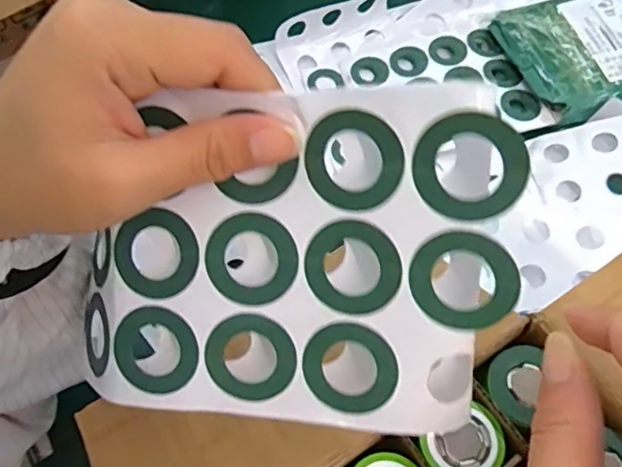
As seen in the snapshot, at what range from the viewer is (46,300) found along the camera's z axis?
10.44 inches

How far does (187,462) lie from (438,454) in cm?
9.9

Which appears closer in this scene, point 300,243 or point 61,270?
point 300,243

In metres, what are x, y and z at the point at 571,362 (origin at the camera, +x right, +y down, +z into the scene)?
(0.080, 0.039, 0.189)

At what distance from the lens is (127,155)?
174 mm

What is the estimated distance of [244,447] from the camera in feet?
0.785

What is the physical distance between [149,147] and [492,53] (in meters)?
0.411

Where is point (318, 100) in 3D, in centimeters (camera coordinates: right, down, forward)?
(0.2, -4.0, 18.1)

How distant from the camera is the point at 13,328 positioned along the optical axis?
25.2 centimetres

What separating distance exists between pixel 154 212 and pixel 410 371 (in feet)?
0.327

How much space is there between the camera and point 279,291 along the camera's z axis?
0.202m

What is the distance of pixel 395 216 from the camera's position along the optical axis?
0.184 metres

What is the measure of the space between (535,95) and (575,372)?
0.343m

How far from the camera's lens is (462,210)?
0.579 feet

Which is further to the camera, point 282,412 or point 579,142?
point 579,142

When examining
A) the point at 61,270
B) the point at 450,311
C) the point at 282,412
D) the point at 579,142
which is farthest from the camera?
the point at 579,142

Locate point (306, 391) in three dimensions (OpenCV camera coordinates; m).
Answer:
(-0.002, 0.054, 0.206)

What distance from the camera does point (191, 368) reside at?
209 millimetres

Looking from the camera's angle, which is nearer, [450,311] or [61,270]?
[450,311]

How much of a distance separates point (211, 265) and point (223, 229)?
0.013 meters

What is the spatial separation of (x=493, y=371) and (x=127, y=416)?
159mm

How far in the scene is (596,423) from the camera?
179mm

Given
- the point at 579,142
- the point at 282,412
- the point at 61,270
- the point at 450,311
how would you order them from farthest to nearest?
1. the point at 579,142
2. the point at 61,270
3. the point at 282,412
4. the point at 450,311
